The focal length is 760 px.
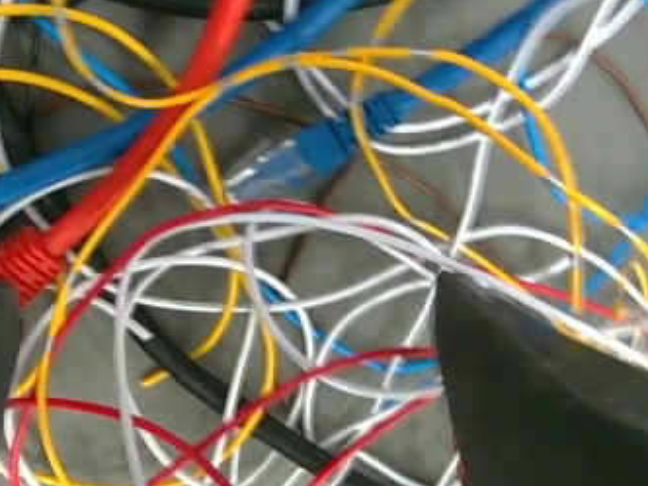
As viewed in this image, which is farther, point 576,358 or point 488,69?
point 488,69

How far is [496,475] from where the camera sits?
12.1 cm

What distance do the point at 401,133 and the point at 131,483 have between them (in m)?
0.105

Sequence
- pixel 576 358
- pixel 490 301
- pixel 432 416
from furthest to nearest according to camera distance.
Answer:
1. pixel 432 416
2. pixel 490 301
3. pixel 576 358

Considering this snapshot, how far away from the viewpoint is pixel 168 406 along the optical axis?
17.9 cm

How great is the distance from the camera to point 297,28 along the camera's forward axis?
5.98 inches

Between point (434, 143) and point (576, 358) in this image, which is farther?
point (434, 143)

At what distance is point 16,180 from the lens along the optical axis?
139 millimetres

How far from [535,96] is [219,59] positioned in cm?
9.0

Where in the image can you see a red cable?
(243, 0)

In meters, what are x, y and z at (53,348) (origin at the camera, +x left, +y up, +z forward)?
(0.057, -0.022, 0.155)

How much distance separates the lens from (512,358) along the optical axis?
0.112 meters

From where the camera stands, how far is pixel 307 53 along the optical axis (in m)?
0.159

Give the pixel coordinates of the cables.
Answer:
(362,100)

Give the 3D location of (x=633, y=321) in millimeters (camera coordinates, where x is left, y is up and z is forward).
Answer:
(-89, -22, 236)

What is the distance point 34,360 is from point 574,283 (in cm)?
14.4

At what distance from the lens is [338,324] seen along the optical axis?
0.187 metres

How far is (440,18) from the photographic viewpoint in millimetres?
174
